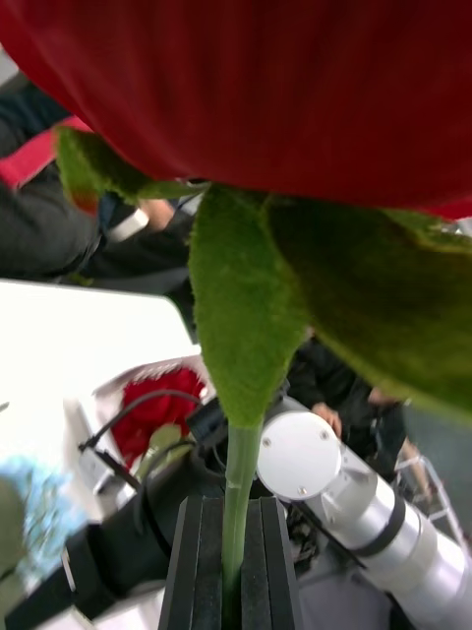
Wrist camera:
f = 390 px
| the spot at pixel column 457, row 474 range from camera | 398.9 cm. |
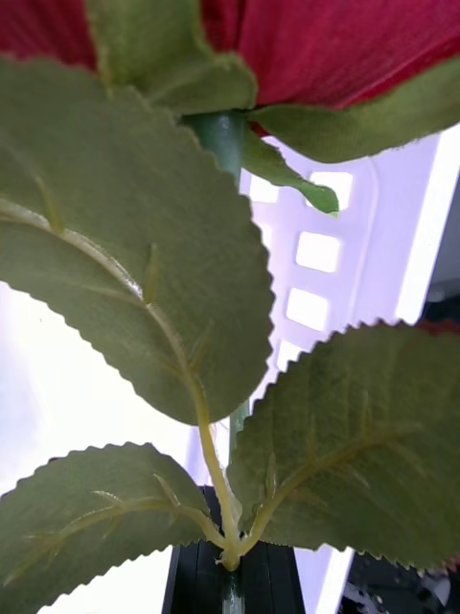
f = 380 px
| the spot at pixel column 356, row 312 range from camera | 14.6 cm. |
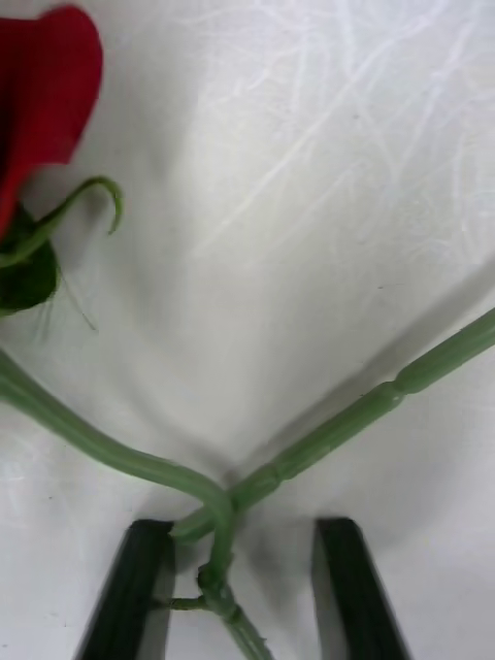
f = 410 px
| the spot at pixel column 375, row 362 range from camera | 8.1 cm. |
